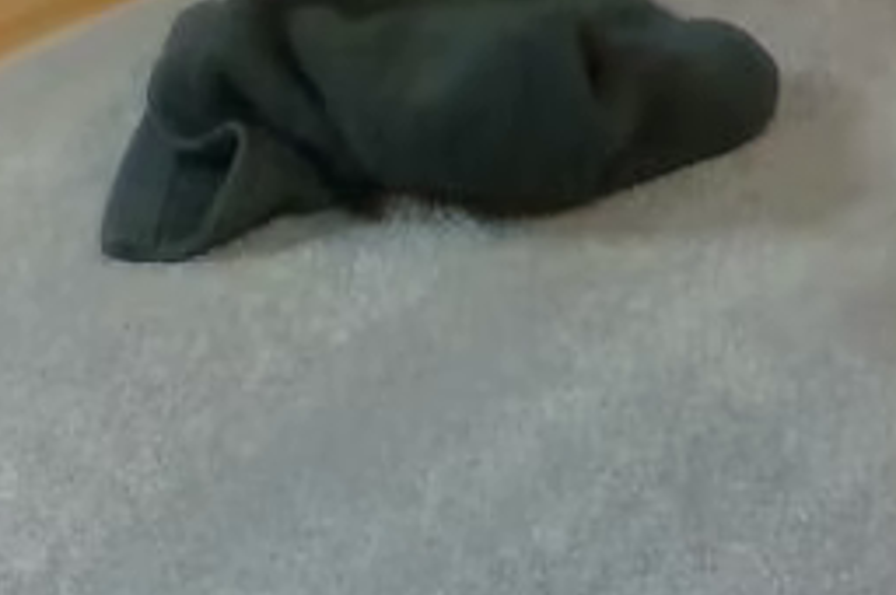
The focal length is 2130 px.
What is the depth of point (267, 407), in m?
0.60
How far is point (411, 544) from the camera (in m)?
0.56
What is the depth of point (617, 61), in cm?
66.0
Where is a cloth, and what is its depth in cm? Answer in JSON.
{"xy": [505, 82], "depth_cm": 63.0}
